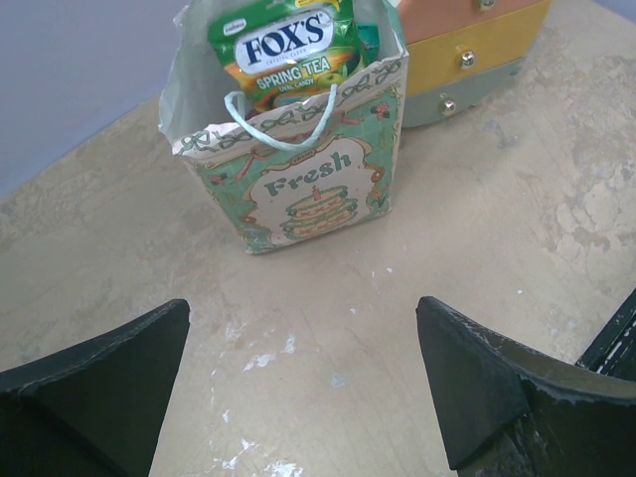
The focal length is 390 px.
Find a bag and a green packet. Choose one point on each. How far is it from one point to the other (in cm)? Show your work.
Bag: at (296, 173), depth ≈ 35.6 cm
Green packet: at (285, 50), depth ≈ 36.5 cm
Difference in the image plane ≈ 12.0 cm
Depth difference = 36.5 - 35.6 = 0.9 cm
Distance = √(difference in the image plane² + depth difference²) = √(12.0² + 0.9²) = 12.0 cm
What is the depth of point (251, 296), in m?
0.49
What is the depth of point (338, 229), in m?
0.53
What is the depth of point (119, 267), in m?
0.52
